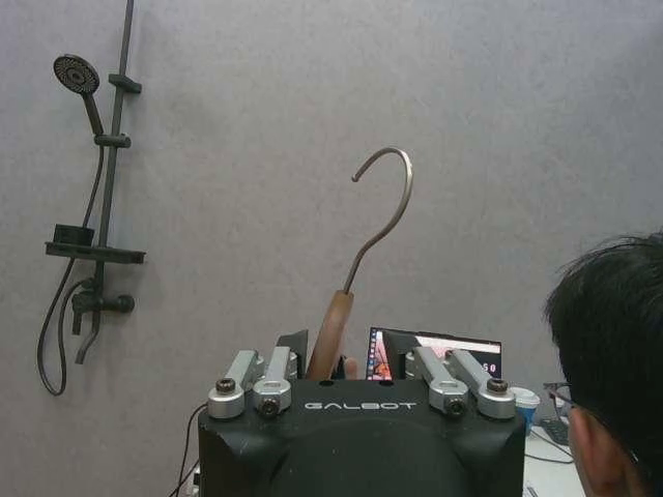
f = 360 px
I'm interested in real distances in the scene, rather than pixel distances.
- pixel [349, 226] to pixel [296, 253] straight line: 7 inches
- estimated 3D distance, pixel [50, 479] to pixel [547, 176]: 70 inches
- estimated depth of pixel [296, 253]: 43 inches
